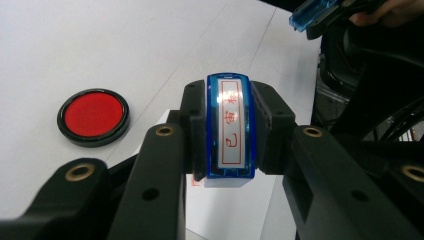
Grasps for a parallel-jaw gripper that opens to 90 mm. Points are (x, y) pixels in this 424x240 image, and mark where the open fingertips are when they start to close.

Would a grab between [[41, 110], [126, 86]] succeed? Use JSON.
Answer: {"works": false, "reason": "slips"}

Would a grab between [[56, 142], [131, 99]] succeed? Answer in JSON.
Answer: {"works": true}

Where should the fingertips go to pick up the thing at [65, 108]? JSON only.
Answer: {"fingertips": [[49, 135], [136, 105]]}

